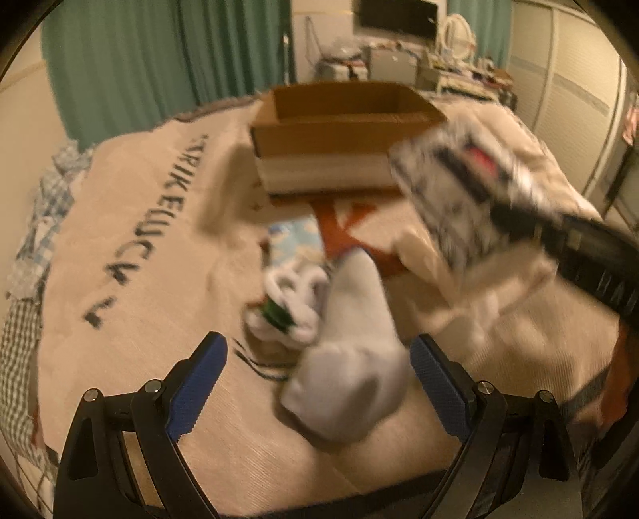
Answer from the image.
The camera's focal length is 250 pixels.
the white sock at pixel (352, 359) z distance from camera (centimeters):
14
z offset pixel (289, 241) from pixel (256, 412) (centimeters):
11
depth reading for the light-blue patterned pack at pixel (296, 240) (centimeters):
24
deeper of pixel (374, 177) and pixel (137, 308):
pixel (374, 177)
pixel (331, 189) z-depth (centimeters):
28
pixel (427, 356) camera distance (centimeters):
9
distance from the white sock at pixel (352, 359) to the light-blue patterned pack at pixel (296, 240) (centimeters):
14
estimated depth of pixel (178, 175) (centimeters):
35
